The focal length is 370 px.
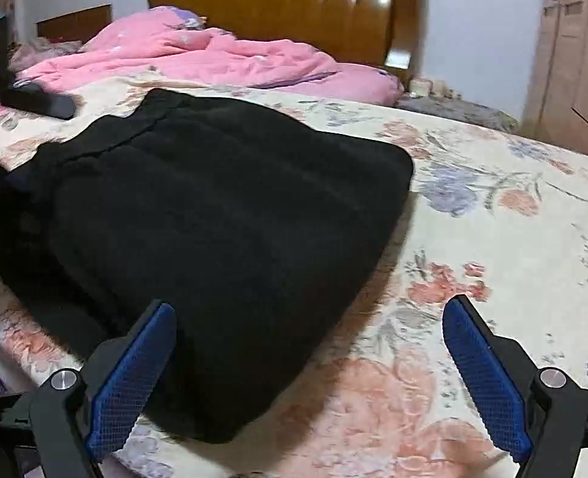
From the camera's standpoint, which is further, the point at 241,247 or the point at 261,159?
the point at 261,159

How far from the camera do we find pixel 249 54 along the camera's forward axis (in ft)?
4.852

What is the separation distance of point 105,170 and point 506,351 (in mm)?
228

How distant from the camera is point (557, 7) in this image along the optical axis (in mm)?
961

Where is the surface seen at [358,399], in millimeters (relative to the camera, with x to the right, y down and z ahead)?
(31, 80, 172)

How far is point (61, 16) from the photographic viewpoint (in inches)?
104.10

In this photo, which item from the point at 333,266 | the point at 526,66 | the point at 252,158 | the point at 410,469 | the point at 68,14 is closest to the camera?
the point at 410,469

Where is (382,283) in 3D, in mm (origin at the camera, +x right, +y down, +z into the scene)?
(58, 30, 240)

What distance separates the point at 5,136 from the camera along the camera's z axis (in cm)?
46.3

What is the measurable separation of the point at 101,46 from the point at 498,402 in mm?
1994

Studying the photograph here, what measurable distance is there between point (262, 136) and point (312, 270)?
5.17 inches

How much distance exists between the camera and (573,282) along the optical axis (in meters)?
0.231

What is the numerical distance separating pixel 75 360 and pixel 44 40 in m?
4.192

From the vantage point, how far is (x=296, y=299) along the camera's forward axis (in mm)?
167

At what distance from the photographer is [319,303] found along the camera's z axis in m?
0.176

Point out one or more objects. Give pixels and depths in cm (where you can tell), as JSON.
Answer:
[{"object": "pink quilt", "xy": [214, 58]}, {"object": "flowered bedsheet", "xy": [552, 262], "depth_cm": 25.1}, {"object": "pants", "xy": [214, 227], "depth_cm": 18.4}]

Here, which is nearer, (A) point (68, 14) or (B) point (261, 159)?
(B) point (261, 159)

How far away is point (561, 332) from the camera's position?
0.193m
